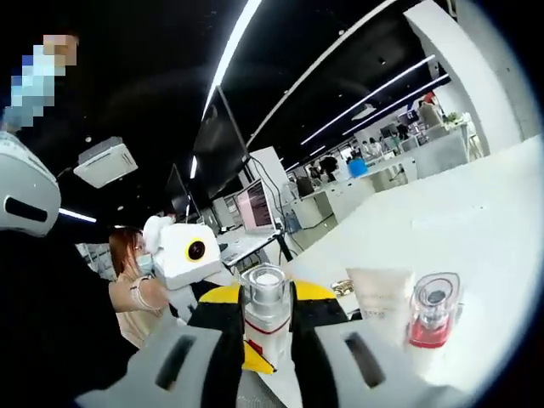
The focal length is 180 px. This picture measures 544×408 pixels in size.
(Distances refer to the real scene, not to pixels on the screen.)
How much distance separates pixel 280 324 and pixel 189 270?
11.5 cm

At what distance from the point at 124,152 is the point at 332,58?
3.558 metres

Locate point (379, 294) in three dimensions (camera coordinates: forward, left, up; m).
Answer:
(0.106, -0.084, -0.070)

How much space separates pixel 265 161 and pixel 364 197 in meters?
3.008

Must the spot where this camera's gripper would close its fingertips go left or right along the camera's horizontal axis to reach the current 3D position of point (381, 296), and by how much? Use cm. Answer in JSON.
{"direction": "right", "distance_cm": 7.4}

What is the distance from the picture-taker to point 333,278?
43.4 cm

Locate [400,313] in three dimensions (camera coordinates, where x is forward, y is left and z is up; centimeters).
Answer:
(8.9, -9.9, -8.3)

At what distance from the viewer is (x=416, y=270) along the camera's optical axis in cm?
26.2

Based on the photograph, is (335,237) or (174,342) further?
(335,237)

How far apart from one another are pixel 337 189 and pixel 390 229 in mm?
2512

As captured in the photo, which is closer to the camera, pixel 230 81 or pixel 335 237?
pixel 335 237

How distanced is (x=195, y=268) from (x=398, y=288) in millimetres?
191

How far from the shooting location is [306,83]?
270.6cm

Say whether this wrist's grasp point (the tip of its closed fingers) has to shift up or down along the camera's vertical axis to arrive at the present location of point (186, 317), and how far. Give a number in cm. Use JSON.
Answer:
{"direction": "down", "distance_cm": 5.4}

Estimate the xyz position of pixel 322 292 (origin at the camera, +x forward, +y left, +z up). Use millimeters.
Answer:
(89, -30, -51)

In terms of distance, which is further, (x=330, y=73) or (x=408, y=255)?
(x=330, y=73)

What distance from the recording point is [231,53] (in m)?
1.322

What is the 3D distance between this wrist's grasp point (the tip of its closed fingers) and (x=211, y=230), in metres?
0.105

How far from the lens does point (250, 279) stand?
0.107 metres

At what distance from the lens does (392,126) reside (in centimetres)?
375.2

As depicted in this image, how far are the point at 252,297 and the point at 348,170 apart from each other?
3.075m

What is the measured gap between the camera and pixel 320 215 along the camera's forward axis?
12.568ft

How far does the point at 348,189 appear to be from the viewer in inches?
105.39

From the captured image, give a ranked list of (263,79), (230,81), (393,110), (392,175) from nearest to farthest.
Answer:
(230,81)
(263,79)
(392,175)
(393,110)

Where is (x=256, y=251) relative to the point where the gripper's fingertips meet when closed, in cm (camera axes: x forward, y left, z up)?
(53.9, 6.3, -12.7)

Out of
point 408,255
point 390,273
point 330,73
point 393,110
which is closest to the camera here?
point 390,273

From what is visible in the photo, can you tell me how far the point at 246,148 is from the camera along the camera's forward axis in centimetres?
57.7
